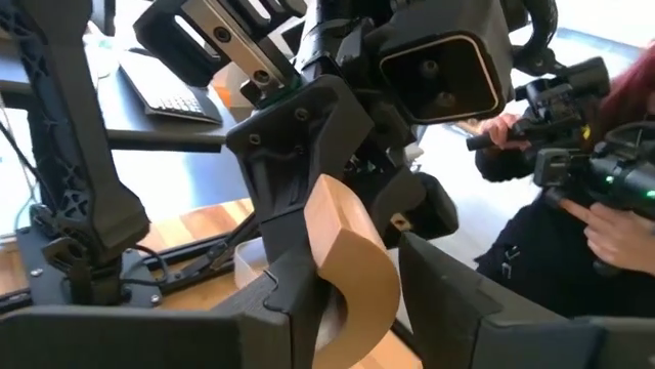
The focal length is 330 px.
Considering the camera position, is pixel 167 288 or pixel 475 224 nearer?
pixel 167 288

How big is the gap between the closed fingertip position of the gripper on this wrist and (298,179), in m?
0.05

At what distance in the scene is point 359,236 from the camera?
8.0cm

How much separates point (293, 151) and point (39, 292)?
0.43m

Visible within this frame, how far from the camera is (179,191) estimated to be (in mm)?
703

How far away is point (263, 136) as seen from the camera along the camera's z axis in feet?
0.48

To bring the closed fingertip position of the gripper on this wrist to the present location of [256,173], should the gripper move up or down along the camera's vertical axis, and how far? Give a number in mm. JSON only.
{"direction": "up", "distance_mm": 25}

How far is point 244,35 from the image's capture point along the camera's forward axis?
5.22 inches

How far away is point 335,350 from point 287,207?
2.52 inches

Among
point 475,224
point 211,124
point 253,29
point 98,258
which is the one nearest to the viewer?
point 253,29

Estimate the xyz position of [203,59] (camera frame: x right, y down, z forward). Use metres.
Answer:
(-0.056, -0.057, 0.146)

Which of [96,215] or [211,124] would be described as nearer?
[96,215]

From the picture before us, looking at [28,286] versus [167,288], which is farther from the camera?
[167,288]

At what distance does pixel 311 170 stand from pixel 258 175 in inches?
1.12

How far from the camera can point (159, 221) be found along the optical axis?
1.978 ft

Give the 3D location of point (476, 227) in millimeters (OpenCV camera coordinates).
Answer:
(1086, 290, 2452)

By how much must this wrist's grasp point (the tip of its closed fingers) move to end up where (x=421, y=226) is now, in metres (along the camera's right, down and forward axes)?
(0.048, 0.005, 0.102)

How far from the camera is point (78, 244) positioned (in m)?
0.35

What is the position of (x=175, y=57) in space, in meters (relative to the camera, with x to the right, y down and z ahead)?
(-0.066, -0.055, 0.139)

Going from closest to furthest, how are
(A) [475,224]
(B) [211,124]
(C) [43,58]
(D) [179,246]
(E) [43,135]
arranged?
(C) [43,58], (E) [43,135], (D) [179,246], (B) [211,124], (A) [475,224]

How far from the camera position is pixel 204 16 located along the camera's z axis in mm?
125

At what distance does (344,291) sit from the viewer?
0.272 ft

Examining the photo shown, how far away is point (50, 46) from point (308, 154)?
0.30 metres

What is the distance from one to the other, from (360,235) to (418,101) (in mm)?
107

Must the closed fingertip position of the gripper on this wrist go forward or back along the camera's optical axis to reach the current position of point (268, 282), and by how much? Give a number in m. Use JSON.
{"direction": "back", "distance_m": 0.041}

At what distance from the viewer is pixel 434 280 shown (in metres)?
0.07

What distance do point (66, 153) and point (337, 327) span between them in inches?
14.37
